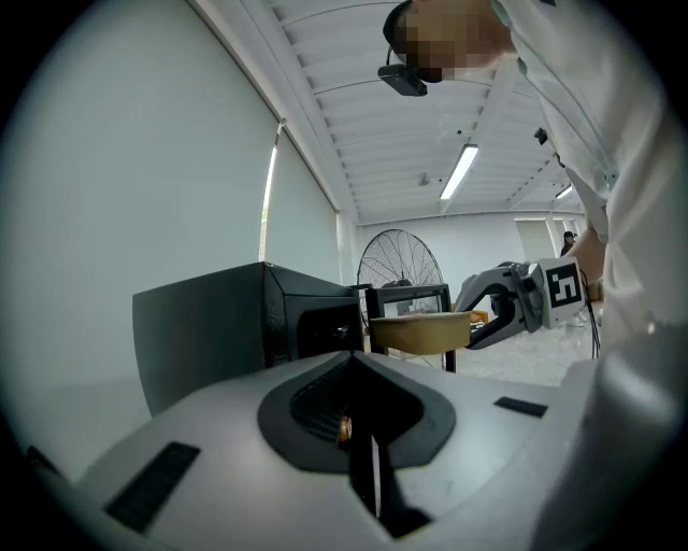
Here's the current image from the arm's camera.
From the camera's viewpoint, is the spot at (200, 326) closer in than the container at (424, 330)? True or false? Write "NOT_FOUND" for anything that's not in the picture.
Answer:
true
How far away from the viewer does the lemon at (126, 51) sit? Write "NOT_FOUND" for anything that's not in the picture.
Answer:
NOT_FOUND
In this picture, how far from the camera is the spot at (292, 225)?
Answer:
about 1283 mm
